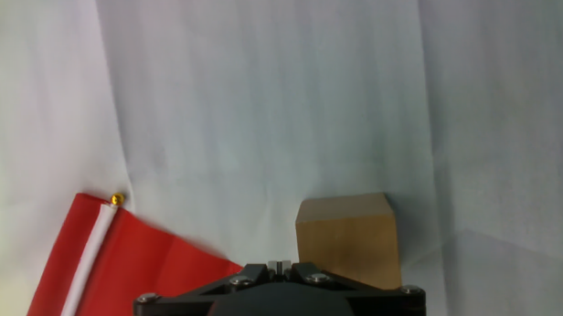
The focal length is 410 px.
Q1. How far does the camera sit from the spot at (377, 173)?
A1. 29.0 cm.

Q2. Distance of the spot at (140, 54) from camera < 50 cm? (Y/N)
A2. Y.

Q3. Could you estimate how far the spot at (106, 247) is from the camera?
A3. 31.5 cm.

